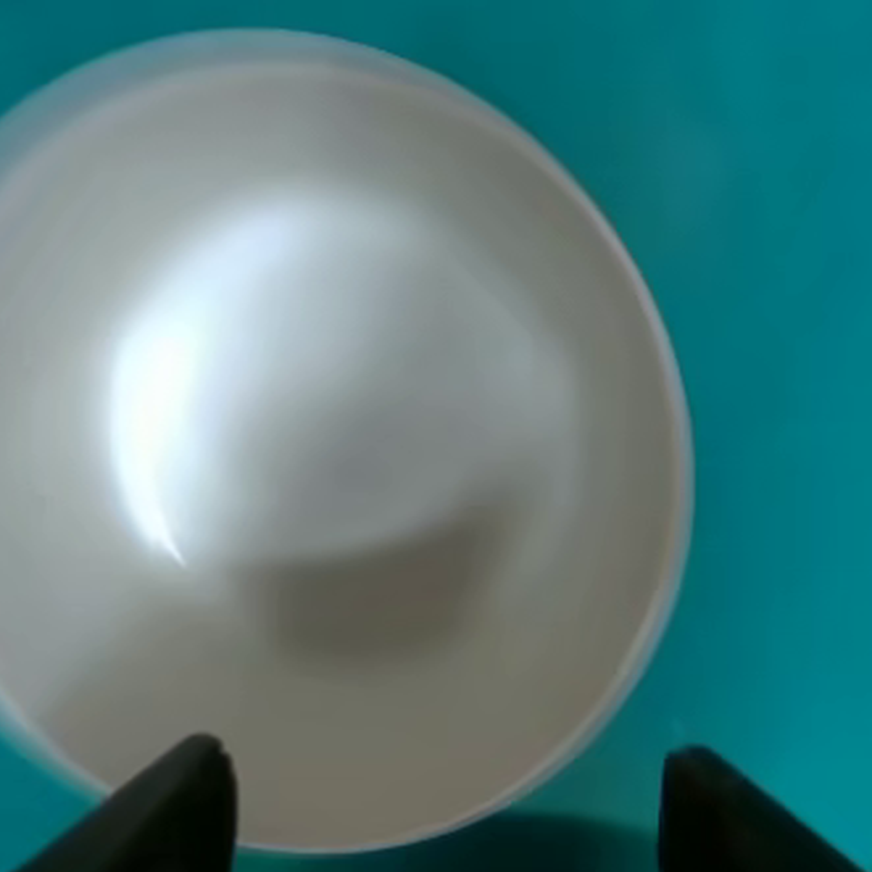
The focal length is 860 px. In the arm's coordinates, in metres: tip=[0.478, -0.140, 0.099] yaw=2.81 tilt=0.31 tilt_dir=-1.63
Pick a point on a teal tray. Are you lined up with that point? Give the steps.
Teal tray: at (773, 130)
Where the gripper would land: (481, 573)
Error right in the image: about 0.055 m
Error up in the image: about 0.089 m
Image right, in the arm's axes = (cos(yaw), sin(yaw)) = (cos(2.81), sin(2.81)) = (-0.946, 0.326)
Image up, in the arm's axes = (-sin(yaw), cos(yaw)) = (-0.326, -0.946)
Move = error right * image right + error up * image up = 0.055 * (-0.946, 0.326) + 0.089 * (-0.326, -0.946) = (-0.081, -0.066) m
Goal = tip + move = (0.478, -0.140) + (-0.081, -0.066) = (0.397, -0.206) m
Distance to move = sqrt((-0.081)^2 + (-0.066)^2) = 0.104 m
Lined up (within 0.02 m)? 0.104 >= 0.02, so no
